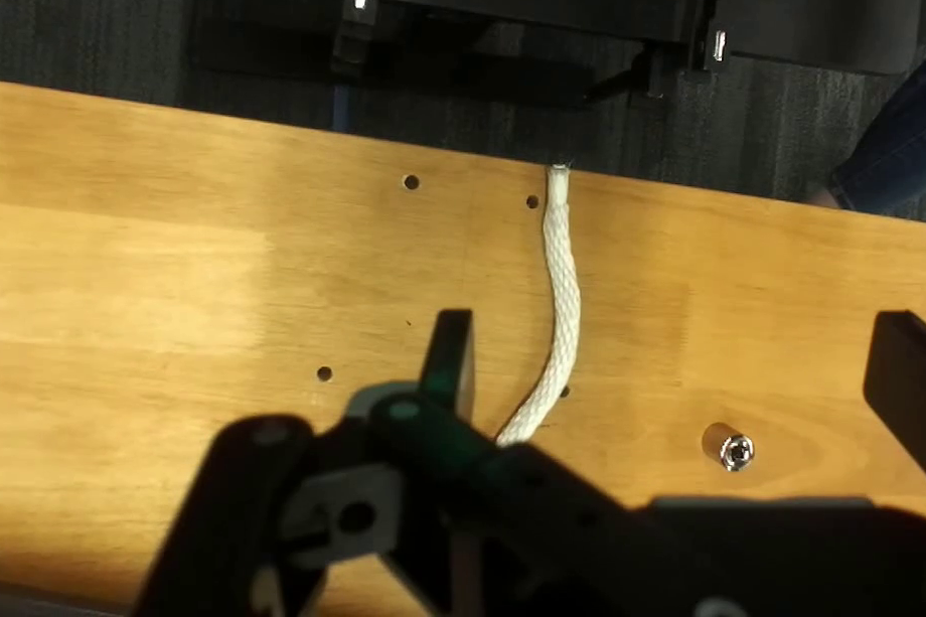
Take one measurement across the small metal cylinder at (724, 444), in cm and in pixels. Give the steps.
Physical size: about 3.6 cm
Opposite edges: (704, 431), (749, 462)
Size in pixels = sqrt((749 - 704)^2 + (462 - 431)^2) = 55 px
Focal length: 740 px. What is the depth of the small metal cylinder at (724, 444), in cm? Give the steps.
Distance from the camera = focal length * physical size / size in pixels = 740 * 3.6 / 55 = 48.4 cm
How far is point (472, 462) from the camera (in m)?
0.10
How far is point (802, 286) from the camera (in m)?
0.54
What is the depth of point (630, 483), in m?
0.52
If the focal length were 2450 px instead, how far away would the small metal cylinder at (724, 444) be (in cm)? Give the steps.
Distance from the camera = focal length * physical size / size in pixels = 2450 * 3.6 / 55 = 160.4 cm
